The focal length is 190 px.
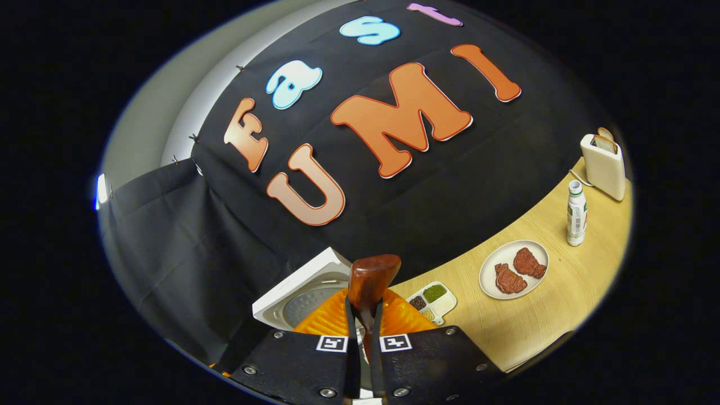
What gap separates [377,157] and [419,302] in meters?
0.541

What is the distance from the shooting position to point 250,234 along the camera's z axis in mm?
790

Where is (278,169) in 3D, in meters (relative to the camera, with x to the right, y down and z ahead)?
(-0.325, -0.166, 0.635)

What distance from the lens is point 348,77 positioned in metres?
0.434

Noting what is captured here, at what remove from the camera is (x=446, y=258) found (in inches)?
25.42

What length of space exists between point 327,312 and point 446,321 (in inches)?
18.18

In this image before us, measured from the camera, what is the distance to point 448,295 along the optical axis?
0.429 metres

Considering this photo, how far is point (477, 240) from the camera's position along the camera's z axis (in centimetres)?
57.9

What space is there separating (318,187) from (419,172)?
1.163 ft

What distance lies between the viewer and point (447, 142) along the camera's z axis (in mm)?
466

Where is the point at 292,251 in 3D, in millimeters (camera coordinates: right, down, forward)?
(-345, 251, 824)

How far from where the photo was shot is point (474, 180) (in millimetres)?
495

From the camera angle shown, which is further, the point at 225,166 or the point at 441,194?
the point at 225,166

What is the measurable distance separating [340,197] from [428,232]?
0.349m

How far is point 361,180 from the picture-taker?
583mm

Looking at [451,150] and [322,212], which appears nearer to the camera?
[451,150]

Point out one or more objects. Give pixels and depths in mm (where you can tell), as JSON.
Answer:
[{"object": "spoon handle", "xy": [371, 281], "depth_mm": 87}, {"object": "toaster", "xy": [605, 160]}, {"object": "white bottle", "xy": [576, 212]}]

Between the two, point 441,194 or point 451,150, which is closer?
point 451,150
